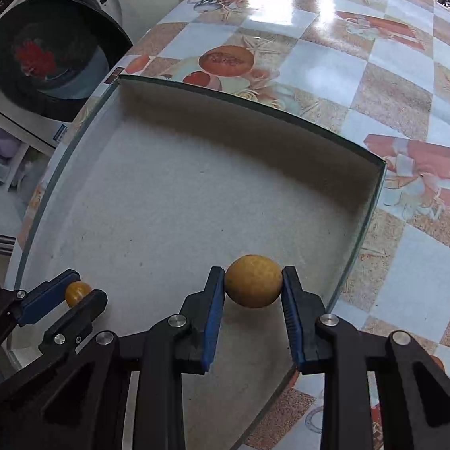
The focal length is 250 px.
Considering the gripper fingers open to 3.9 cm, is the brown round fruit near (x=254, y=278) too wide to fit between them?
No
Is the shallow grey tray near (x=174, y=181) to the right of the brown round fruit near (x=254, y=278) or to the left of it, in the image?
left
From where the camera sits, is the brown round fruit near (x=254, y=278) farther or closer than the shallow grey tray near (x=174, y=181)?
closer
